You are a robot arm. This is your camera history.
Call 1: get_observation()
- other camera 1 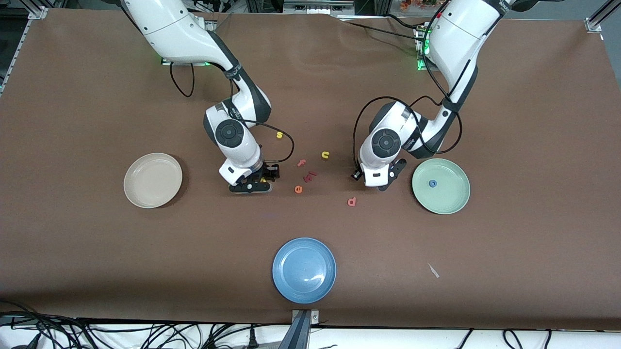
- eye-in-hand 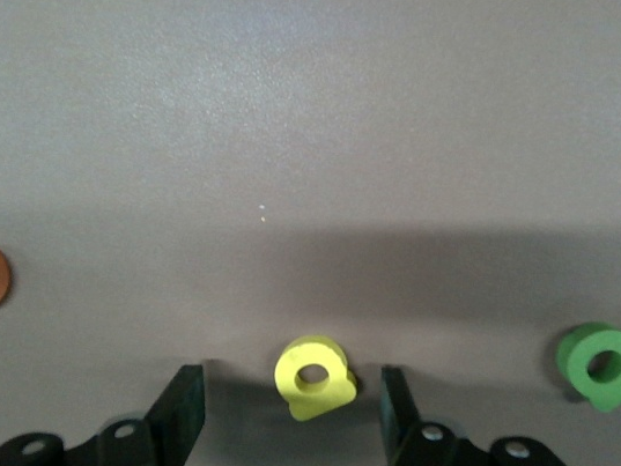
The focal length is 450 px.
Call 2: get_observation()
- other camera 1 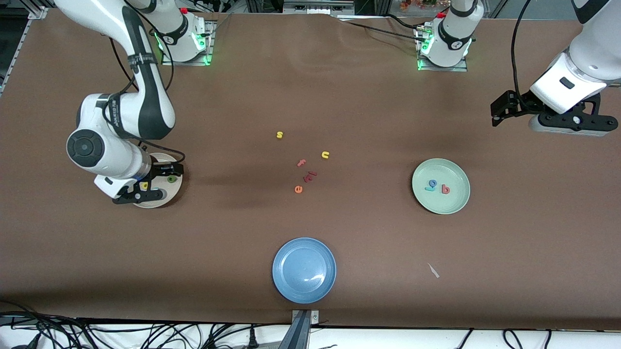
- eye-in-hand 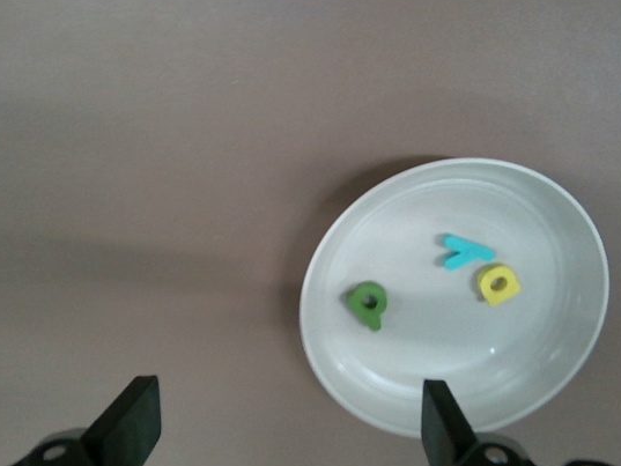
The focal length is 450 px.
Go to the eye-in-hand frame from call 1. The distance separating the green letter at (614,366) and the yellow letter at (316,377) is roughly 9.8 centimetres.
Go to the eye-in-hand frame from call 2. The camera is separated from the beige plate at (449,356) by 31.8 centimetres.
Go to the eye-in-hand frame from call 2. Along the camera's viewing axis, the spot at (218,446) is 34.6 centimetres out.
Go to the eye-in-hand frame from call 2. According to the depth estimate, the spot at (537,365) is 31.0 centimetres from the camera.
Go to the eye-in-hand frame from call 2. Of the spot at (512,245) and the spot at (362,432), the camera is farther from the spot at (362,432).
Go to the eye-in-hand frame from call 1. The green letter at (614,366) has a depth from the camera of 14.1 centimetres.
